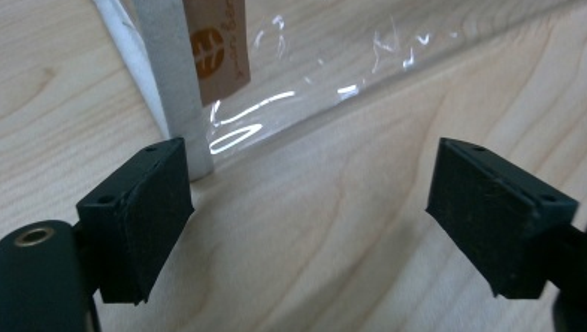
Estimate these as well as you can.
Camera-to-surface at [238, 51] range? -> Maybe 11.4 cm.
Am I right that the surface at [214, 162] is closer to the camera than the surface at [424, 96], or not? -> yes
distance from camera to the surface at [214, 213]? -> Maybe 10.5 cm.
